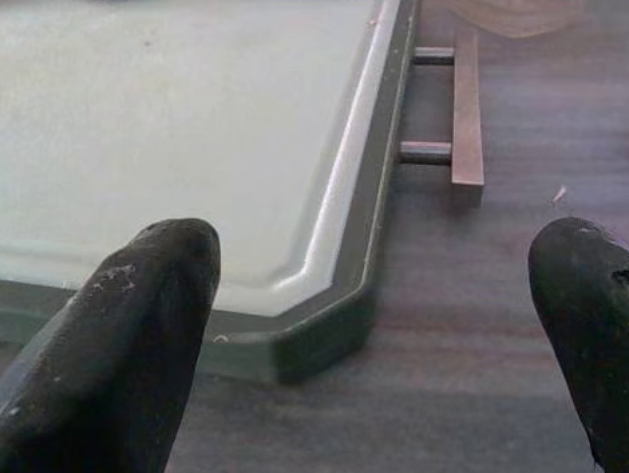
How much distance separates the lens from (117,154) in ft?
0.633

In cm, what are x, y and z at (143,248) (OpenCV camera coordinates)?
(-2.5, 0.2, 8.2)

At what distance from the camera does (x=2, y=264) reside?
0.154 m

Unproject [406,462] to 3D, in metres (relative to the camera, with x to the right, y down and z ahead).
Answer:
(0.022, 0.053, 0.127)

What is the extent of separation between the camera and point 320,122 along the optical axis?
20.3 centimetres

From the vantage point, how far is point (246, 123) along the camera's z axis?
0.672ft

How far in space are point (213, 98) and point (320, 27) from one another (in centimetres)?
8.2

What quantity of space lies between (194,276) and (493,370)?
91mm

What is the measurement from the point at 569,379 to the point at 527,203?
117mm

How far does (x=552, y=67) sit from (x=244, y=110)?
0.162 m

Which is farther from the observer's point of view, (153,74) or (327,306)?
(153,74)

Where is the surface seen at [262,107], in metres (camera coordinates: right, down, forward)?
(-0.020, -0.050, 0.212)

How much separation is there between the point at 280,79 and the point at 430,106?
67 mm

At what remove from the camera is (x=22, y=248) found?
159 millimetres

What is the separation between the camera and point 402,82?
0.224m

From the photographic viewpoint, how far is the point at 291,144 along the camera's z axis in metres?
0.193

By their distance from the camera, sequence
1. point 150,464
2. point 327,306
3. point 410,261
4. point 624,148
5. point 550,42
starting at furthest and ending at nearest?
point 550,42, point 624,148, point 410,261, point 327,306, point 150,464

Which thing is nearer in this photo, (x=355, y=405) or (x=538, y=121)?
(x=355, y=405)

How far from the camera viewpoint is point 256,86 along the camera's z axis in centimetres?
22.6

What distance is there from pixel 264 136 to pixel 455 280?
0.086 m

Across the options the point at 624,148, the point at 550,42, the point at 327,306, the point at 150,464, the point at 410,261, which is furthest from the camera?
the point at 550,42

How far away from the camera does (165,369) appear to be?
0.075 meters
